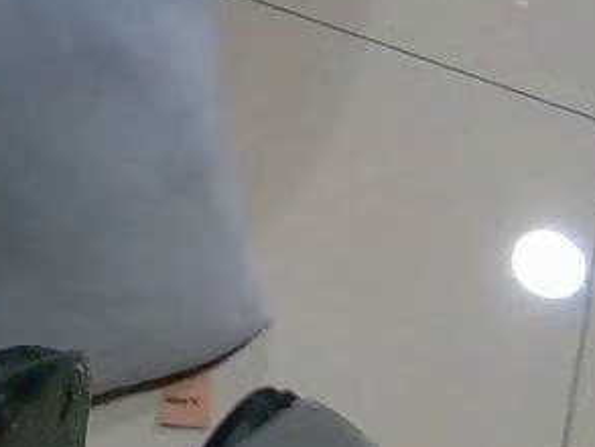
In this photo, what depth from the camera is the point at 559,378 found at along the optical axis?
750 mm

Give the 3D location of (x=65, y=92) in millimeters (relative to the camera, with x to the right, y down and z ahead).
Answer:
(-136, -76, 494)

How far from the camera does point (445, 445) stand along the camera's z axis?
2.313 feet

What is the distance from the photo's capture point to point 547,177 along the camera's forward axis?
33.55 inches

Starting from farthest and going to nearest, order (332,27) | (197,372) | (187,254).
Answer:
(332,27), (197,372), (187,254)

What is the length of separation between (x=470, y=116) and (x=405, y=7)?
14.7 centimetres

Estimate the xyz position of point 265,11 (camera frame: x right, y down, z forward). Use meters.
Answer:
(-0.035, -0.220, 0.891)

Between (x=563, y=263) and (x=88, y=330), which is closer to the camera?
(x=88, y=330)

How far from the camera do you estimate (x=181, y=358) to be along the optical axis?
64.7 cm

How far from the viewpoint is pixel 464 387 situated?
73.2 cm

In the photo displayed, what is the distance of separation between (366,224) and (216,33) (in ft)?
0.991

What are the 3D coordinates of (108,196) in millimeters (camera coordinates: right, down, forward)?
(-120, -16, 528)

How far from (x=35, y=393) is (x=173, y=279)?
511 millimetres

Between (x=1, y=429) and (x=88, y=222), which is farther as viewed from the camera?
(x=88, y=222)

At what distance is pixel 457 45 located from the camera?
909mm

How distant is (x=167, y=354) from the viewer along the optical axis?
24.90 inches

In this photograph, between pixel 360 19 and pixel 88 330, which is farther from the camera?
pixel 360 19

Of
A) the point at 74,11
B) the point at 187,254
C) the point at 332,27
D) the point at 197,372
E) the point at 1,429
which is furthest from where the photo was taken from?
the point at 332,27

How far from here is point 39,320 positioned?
1.841 feet

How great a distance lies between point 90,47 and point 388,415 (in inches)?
15.71

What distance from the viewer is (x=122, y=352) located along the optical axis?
605 millimetres

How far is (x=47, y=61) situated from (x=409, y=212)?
41.8cm

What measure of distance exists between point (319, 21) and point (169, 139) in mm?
413
